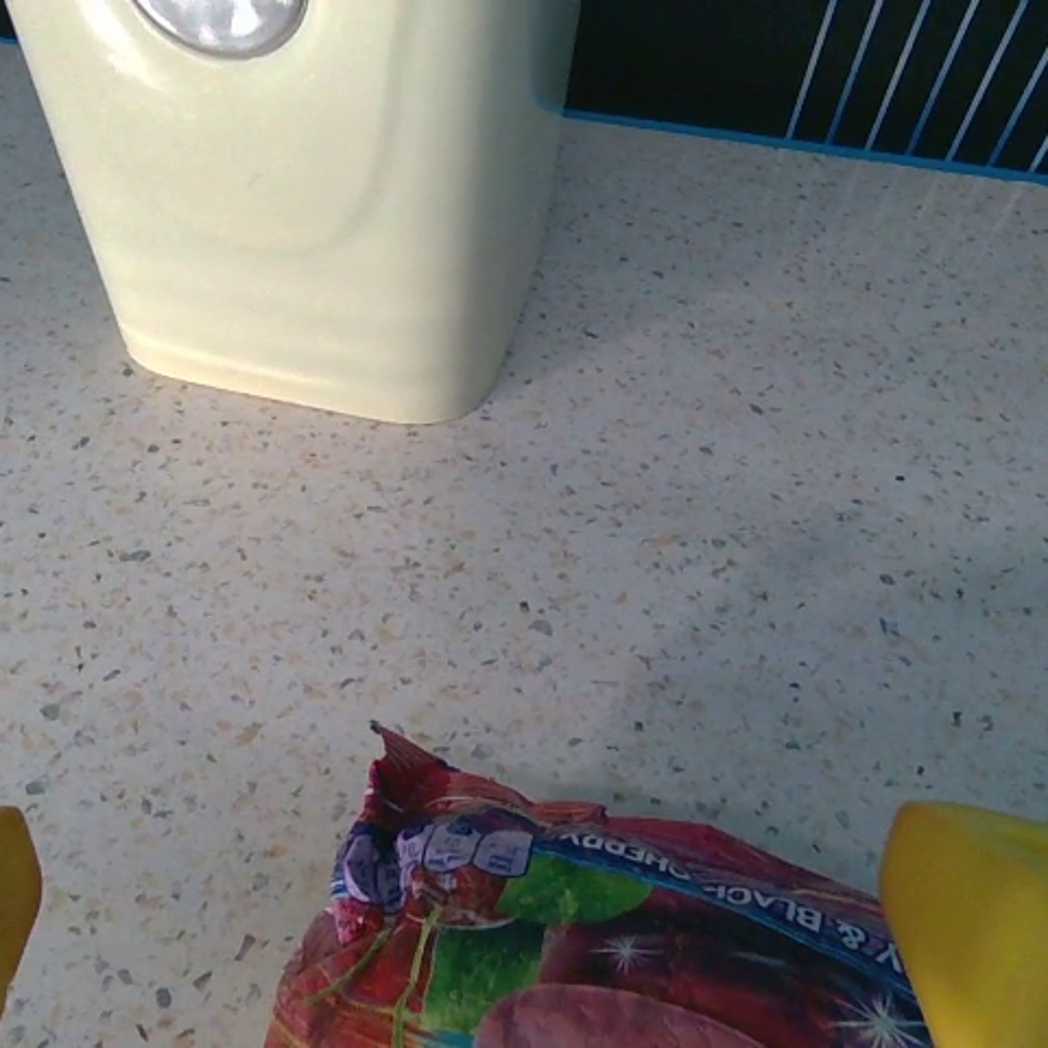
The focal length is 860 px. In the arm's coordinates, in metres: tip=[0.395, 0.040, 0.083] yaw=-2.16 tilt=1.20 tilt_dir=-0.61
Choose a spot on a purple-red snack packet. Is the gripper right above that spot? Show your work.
Purple-red snack packet: pixel (616, 942)
Going straight down, the gripper lands at: (443, 950)
Offset right in the picture ≈ 0.024 m
Offset up in the picture ≈ 0.000 m
Picture right, in the arm's axes = (cos(yaw), sin(yaw)) = (cos(-2.16), sin(-2.16)) = (-0.556, -0.831)
Picture up, in the arm's axes = (-sin(yaw), cos(yaw)) = (0.831, -0.556)
Move = offset right · picture right + offset up · picture up = 0.024 · (-0.556, -0.831) + 0.000 · (0.831, -0.556) = (-0.013, -0.020) m
Target = tip + move = (0.395, 0.040) + (-0.013, -0.020) = (0.382, 0.020) m
Length of the move = √((-0.013)² + (-0.020)²) = 0.024 m
Lined up (within 0.02 m)? 0.024 ≥ 0.02, so no
